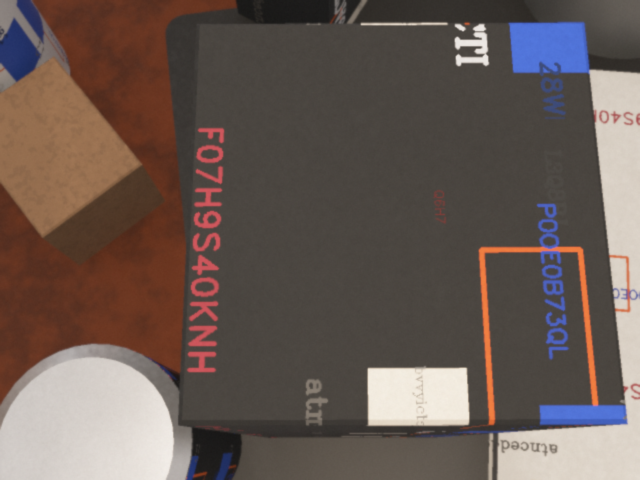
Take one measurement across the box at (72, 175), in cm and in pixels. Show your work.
Actual size ≈ 7.7 cm
Edge pixels: (7, 88), (117, 235)
Size in pixels = √((117 − 7)² + (235 − 88)²) = 184 px
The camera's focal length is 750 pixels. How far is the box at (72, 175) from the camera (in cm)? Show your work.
Depth = focal length × actual size / size in pixels = 750 × 7.7 / 184 = 31.4 cm
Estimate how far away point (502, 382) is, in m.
0.12
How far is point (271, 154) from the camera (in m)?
0.13
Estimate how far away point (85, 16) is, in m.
0.38
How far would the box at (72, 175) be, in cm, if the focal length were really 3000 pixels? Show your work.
Depth = focal length × actual size / size in pixels = 3000 × 7.7 / 184 = 125.5 cm
